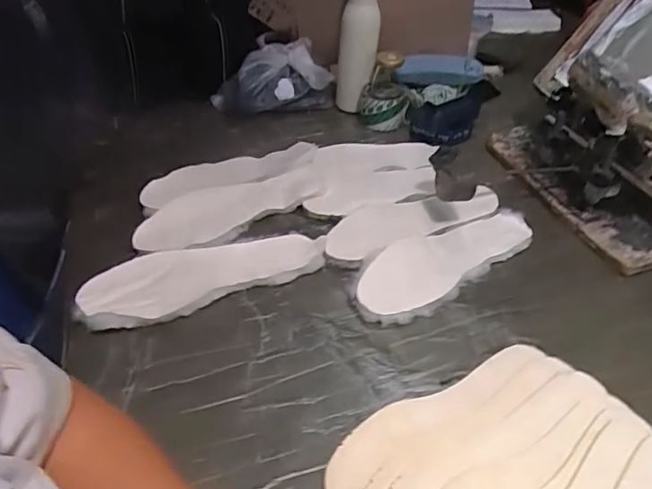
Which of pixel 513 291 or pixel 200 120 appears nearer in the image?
pixel 513 291

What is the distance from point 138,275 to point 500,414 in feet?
1.447

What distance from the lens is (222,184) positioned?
2.575 feet

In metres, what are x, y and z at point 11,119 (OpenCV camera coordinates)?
(-0.461, -0.184, 0.740)

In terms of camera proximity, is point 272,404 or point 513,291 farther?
point 513,291

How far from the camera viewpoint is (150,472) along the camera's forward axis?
0.349 meters

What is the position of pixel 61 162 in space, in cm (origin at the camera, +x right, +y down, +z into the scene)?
(-40.9, -12.7, 78.3)

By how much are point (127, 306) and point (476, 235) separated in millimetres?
448

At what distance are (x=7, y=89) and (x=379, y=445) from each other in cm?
70.2

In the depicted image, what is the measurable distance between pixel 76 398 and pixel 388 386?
294mm

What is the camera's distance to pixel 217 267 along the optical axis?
25.19 inches

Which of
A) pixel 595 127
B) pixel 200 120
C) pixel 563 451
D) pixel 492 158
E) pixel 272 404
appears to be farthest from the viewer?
pixel 200 120

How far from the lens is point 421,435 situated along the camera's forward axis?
0.463 meters

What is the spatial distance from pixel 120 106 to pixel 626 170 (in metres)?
0.868

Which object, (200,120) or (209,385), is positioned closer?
(209,385)

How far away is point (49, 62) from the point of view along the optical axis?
85.3cm

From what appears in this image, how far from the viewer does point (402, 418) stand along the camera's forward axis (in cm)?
47.7

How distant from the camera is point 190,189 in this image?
0.789m

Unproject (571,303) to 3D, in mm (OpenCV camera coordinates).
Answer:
(289, 69, 596)

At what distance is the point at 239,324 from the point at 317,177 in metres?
0.265

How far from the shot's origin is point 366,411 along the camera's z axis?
0.499 m

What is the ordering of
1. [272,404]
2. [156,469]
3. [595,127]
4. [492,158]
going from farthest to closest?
1. [492,158]
2. [595,127]
3. [272,404]
4. [156,469]

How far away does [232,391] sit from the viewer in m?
0.524
